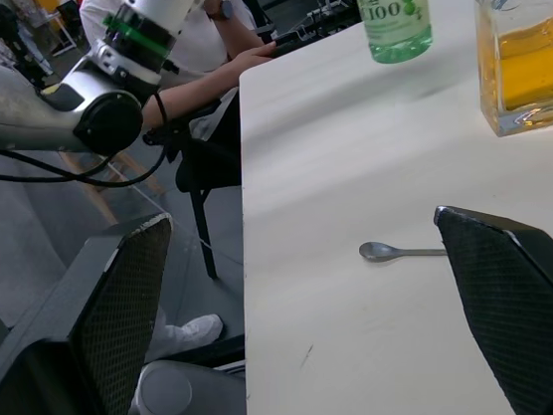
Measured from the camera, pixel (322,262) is 12 in away.
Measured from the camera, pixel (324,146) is 16 in away.
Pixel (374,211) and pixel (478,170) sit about 3 in from each other.
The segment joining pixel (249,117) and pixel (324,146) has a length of 6 in.
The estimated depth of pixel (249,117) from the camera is 20 in.
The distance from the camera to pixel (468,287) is 4 in.
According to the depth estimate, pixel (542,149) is 12 in from the camera.
